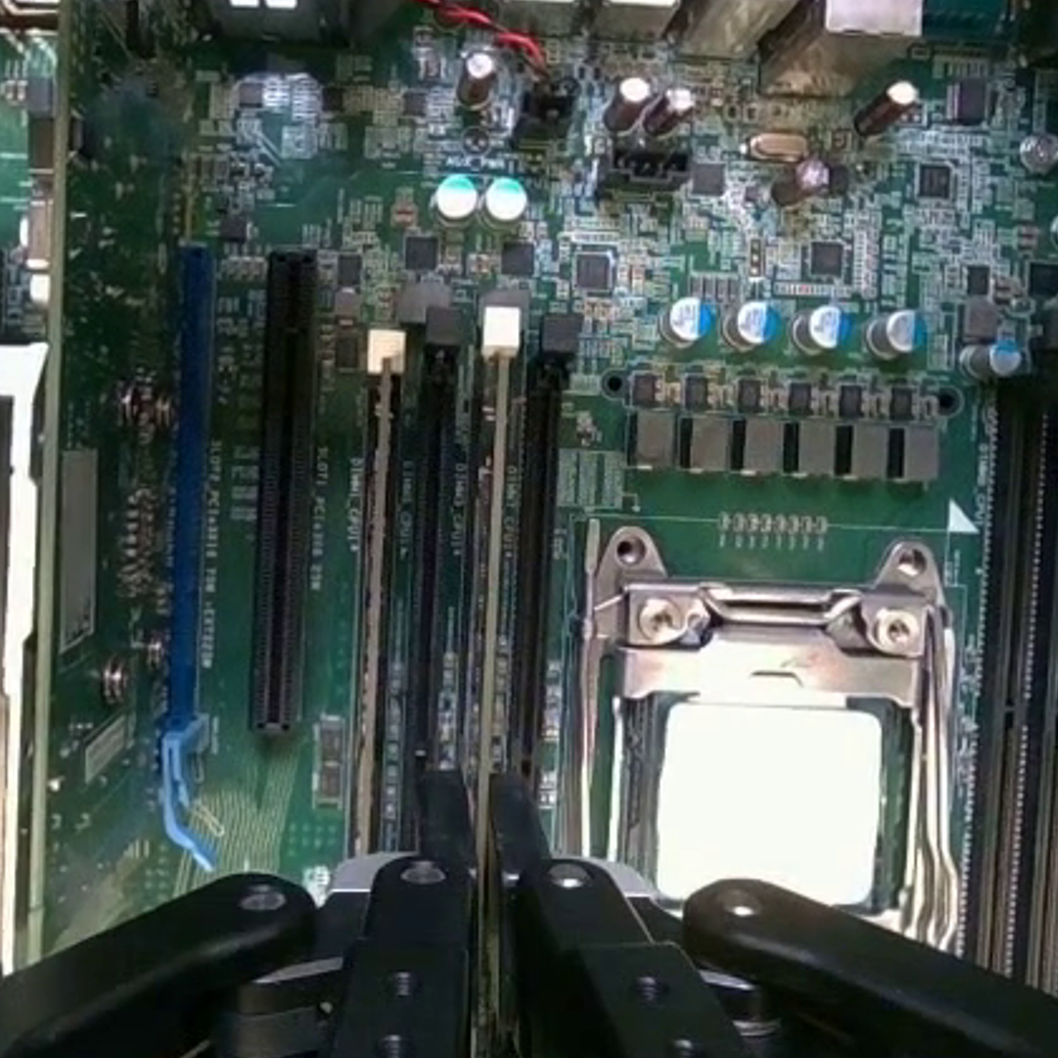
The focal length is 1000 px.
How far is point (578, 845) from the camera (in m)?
0.19
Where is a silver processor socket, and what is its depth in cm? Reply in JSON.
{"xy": [774, 739], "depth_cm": 18.9}
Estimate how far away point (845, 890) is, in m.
0.19
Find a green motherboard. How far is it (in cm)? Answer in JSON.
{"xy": [220, 185], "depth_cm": 19.2}
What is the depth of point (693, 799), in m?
0.19
